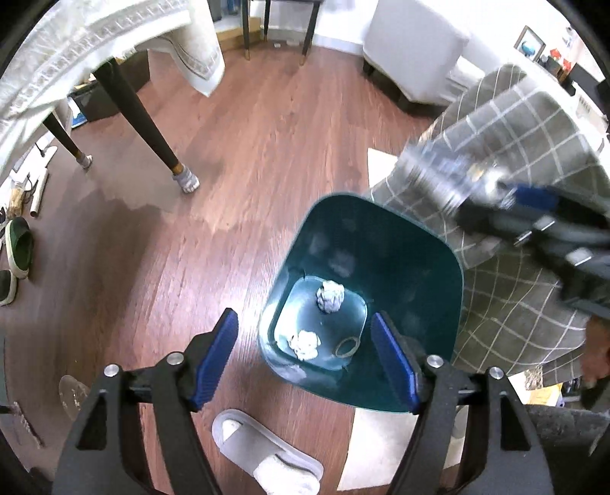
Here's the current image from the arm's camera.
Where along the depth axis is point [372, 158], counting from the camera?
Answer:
About 70.1 cm
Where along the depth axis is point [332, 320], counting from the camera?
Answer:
About 48.9 cm
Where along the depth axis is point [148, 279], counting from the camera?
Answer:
About 46.5 cm
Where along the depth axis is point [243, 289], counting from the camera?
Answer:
About 49.5 cm
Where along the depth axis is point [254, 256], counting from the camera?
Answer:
About 52.6 cm
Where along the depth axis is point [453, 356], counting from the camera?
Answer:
About 24.7 cm
